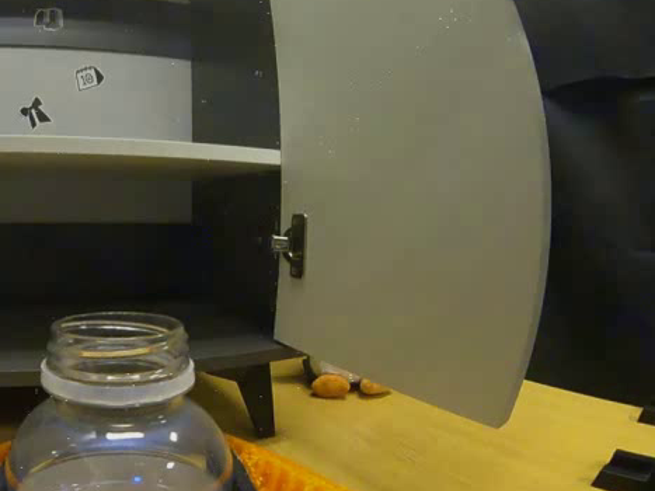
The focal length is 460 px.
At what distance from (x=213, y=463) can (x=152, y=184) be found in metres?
0.53

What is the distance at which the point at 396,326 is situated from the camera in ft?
1.05

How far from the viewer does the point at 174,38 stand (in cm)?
59.3

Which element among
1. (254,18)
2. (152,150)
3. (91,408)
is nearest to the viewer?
(91,408)

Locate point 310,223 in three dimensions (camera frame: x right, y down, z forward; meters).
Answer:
(-0.014, -0.021, 0.393)

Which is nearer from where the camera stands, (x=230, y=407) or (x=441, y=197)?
(x=441, y=197)

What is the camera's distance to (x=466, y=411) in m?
0.27

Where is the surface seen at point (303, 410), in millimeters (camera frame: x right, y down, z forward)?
(-15, 223, 523)

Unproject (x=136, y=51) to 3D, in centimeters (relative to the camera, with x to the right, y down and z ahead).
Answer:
(-24.8, -32.2, 55.7)

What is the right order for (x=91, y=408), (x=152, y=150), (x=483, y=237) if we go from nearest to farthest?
(x=91, y=408), (x=483, y=237), (x=152, y=150)

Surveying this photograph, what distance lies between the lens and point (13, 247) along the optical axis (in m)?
0.47

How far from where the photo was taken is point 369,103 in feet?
1.09

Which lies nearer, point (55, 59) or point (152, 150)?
point (152, 150)

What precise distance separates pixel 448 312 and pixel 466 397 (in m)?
0.06

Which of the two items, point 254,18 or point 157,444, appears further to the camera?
point 254,18

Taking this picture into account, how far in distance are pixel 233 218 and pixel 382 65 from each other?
265mm

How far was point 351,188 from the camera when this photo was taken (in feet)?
1.16

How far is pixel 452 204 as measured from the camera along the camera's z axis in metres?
0.28

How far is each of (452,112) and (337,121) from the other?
11.5 cm

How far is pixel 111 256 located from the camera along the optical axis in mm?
553

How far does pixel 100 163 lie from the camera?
1.197ft

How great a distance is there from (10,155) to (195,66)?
0.40 m

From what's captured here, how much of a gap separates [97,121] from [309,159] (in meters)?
0.34
